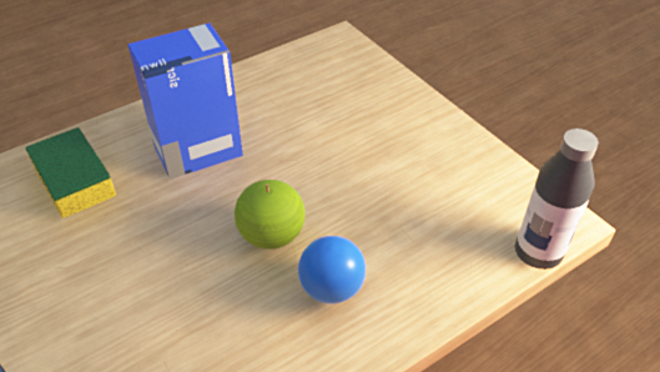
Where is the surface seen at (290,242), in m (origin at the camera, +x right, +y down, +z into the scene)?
(-0.042, 0.060, 0.702)

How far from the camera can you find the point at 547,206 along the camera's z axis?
637 millimetres

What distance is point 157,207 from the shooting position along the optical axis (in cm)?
75.5

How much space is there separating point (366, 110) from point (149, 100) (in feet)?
0.948

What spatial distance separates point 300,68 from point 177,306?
1.351 ft

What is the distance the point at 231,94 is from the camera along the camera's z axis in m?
0.745

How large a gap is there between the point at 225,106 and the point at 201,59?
0.230ft

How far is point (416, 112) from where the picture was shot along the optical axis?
873mm

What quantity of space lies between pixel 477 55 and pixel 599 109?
0.453 m

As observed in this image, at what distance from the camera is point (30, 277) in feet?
2.251

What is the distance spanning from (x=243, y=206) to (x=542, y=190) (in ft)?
0.958

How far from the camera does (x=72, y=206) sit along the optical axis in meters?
0.738

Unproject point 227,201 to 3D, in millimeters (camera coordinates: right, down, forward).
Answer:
(-116, 18, 762)

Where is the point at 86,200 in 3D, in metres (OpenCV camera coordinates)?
(-0.269, 0.016, 0.744)

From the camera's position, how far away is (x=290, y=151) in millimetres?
820

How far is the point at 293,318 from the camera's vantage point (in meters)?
0.652

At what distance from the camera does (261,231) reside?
26.38 inches
